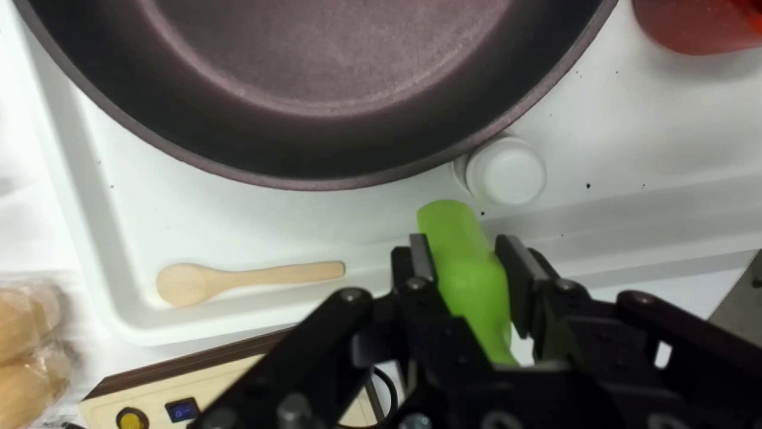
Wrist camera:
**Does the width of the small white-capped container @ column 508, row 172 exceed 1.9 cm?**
yep

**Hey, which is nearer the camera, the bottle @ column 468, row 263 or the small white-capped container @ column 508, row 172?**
the bottle

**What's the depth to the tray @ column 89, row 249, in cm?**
27.6 cm

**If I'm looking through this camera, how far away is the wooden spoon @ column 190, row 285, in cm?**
29.5 cm

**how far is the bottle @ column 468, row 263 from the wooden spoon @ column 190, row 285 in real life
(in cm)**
21.5 cm

